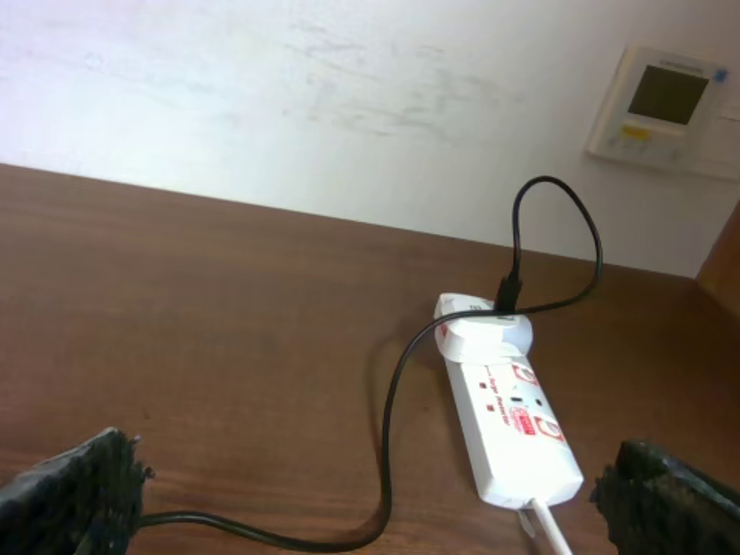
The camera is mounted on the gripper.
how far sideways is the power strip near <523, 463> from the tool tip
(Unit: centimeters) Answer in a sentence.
The left-right offset of the power strip near <523, 463> with respect to the end effector is 8.8 cm to the right.
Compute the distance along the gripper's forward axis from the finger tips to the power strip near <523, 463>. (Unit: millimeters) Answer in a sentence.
For the fingertips to be even with the power strip near <523, 463>, the arm must advance 157 mm.
